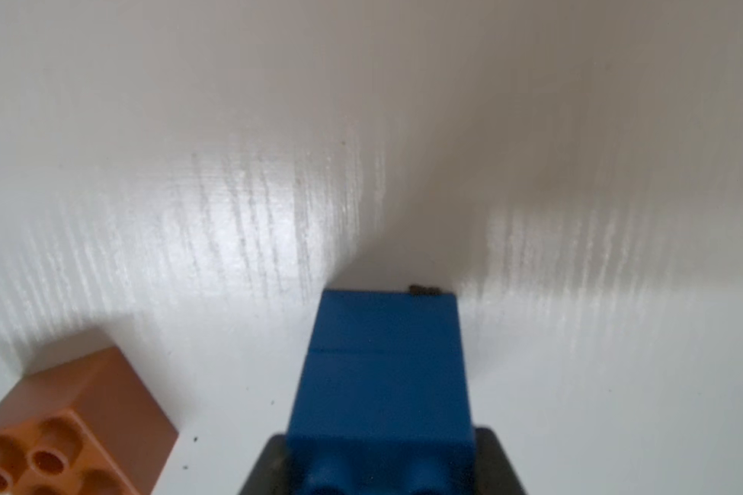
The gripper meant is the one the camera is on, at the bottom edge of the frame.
tool tip to the orange brick @ (75, 439) along axis:
0.016 m
wrist-cam TCP alignment to the blue block @ (379, 433):
0.001 m to the right and 0.018 m up
the orange brick @ (75, 439) left-right offset relative to the gripper:
0.068 m to the left
distance camera to the blue block @ (379, 433):
0.081 m
